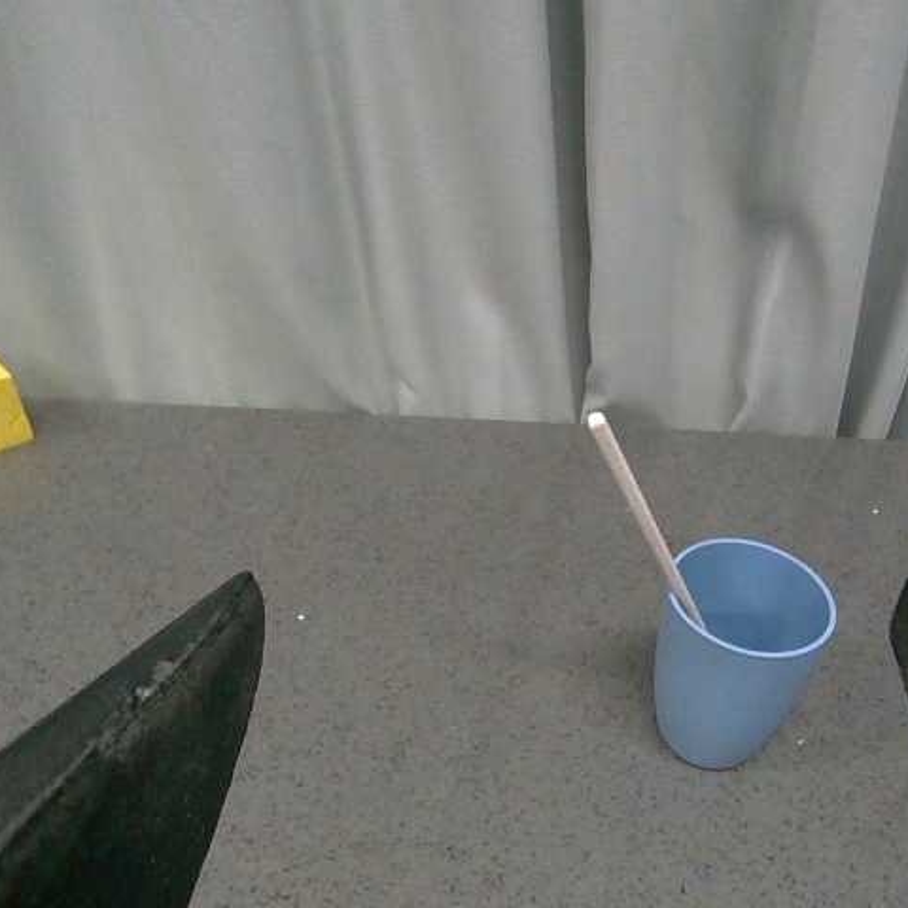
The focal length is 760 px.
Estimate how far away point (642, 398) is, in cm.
65.7
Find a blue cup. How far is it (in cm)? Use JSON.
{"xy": [740, 653], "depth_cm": 32.5}
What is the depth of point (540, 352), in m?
0.64
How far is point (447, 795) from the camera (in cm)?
37.8
